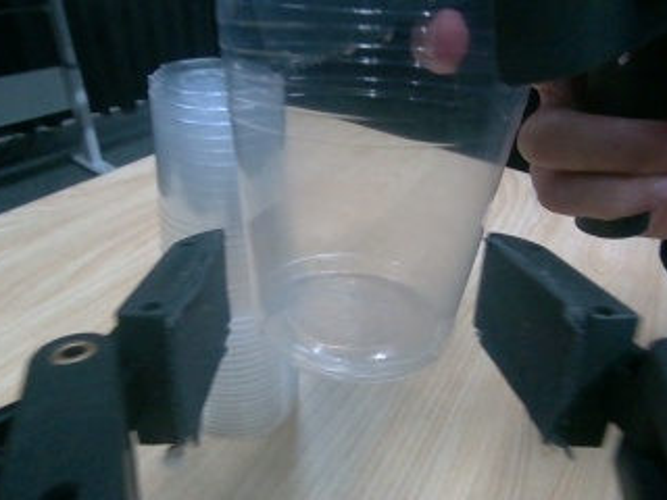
The spot at [190, 109] appears at a camera distance of 6.1 inches.
The depth at the spot at [520, 378] is 3.4 inches.
Depth-wise, the spot at [46, 80] exceeds the spot at [365, 465] by 50.4 inches.
The actual distance between the spot at [46, 80] and the spot at [365, 465] is close to 70.1 inches.
